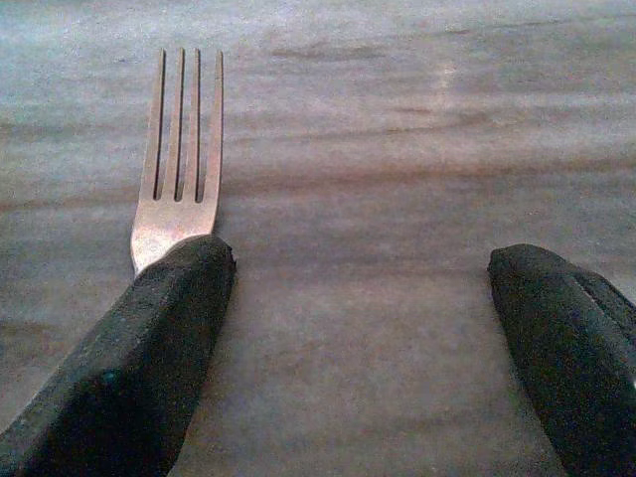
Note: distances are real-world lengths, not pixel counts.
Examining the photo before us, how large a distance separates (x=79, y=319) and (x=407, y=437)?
0.08 meters

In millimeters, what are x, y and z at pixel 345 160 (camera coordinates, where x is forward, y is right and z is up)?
(123, 8, 22)

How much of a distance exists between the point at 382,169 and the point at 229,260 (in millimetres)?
54

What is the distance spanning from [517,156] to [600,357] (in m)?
0.08

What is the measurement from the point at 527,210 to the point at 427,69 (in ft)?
0.23

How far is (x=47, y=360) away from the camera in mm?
86

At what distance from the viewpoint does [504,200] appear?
0.11 meters

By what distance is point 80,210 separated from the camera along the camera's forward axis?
0.367ft

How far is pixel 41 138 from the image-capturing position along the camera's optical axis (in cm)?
13.1

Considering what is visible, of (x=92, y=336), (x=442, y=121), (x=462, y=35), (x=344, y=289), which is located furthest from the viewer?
(x=462, y=35)

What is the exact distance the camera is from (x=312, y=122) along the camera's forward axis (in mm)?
134

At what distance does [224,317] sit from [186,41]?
0.418ft

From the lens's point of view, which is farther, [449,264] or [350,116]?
[350,116]

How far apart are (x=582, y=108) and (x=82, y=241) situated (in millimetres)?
163

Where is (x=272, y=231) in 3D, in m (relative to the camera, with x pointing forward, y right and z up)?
(0.108, -0.012, 0.001)

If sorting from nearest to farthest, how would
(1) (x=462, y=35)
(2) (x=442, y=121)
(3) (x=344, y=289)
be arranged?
(3) (x=344, y=289), (2) (x=442, y=121), (1) (x=462, y=35)

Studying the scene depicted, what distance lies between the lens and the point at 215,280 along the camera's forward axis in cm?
8.7

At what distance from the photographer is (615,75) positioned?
0.15 meters

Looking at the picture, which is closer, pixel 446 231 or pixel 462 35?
pixel 446 231

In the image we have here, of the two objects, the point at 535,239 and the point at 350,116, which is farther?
the point at 350,116

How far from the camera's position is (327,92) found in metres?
0.14

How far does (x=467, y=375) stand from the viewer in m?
0.09

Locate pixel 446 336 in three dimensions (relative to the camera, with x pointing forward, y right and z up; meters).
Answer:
(0.090, 0.029, -0.023)
